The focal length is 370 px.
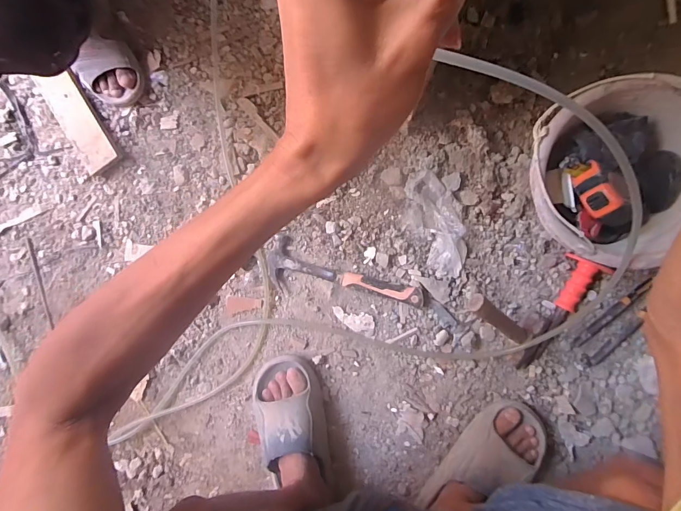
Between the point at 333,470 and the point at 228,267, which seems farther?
the point at 333,470

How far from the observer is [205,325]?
73.0 cm

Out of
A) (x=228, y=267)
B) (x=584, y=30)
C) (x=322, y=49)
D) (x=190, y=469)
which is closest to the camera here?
(x=322, y=49)

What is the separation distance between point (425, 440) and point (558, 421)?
241 millimetres

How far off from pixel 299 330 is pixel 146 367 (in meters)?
0.43

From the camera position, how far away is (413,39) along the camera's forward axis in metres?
0.16

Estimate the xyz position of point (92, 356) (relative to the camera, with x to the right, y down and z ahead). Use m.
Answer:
(-0.165, 0.067, 0.244)

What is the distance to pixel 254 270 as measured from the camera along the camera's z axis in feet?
2.34

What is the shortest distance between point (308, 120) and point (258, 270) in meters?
0.56

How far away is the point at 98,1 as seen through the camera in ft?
2.36

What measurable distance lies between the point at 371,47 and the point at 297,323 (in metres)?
0.60

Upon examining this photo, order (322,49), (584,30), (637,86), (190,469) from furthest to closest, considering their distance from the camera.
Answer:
1. (190,469)
2. (584,30)
3. (637,86)
4. (322,49)

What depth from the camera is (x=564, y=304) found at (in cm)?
64.9

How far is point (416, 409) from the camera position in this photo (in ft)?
2.24

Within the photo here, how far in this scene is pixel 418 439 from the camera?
683mm

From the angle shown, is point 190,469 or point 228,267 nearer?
point 228,267

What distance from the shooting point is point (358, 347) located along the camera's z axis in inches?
27.57

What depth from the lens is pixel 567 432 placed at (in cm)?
66.3

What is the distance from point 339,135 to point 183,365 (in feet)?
2.27

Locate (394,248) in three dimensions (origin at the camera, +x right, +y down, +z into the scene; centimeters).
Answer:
(9.9, -1.3, 67.7)

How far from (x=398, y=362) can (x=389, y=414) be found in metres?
0.10

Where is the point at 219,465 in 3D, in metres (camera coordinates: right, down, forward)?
(-0.238, 0.412, 0.720)
